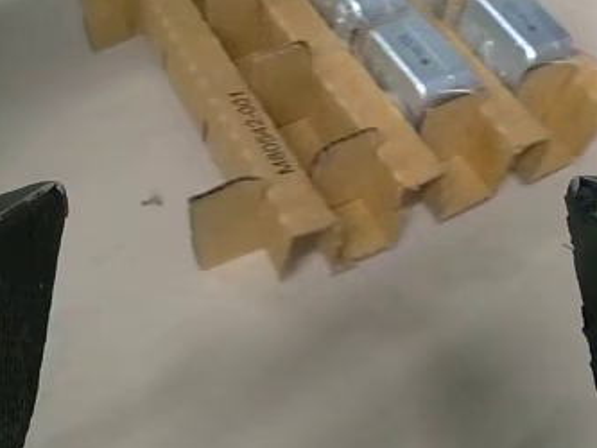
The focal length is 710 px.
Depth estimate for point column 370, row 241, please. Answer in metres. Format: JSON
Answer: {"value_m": 0.263}
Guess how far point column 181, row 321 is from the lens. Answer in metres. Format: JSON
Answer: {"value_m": 0.254}
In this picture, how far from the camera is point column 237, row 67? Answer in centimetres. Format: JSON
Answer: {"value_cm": 28.1}
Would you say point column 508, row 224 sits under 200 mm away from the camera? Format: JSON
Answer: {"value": false}
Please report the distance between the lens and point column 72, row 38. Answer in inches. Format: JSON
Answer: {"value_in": 13.1}
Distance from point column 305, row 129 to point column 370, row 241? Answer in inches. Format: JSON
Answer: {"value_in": 2.1}
